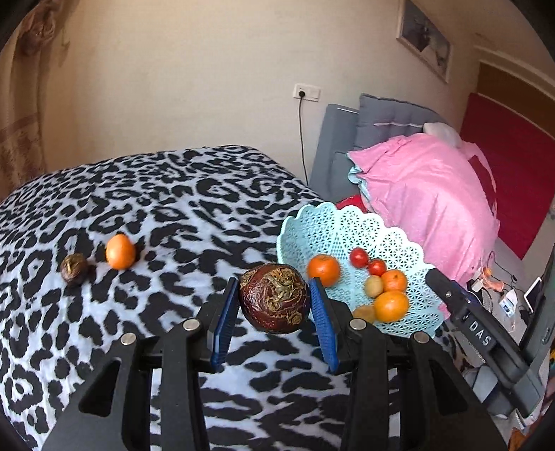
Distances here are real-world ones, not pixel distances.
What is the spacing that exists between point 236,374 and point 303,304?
10.5cm

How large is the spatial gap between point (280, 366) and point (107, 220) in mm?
291

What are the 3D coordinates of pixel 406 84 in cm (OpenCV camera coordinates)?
(111.2, -121.5, 133.3)

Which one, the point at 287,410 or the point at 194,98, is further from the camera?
the point at 194,98

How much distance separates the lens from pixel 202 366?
0.206 feet

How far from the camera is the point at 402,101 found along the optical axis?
3.960 feet

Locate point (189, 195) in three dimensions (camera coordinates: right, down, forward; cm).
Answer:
(-14.4, -5.0, 33.3)

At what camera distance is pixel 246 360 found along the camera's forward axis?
0.536ft

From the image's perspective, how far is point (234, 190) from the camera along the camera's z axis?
370 millimetres

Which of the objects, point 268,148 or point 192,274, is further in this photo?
point 268,148

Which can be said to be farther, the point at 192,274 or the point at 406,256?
the point at 406,256

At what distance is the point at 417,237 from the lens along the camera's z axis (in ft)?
2.720

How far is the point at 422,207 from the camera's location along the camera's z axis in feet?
2.703

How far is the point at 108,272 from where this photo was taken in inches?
7.55

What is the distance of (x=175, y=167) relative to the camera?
40.7cm

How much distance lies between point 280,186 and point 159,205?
8.91 inches

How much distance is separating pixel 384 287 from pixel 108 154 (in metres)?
1.237
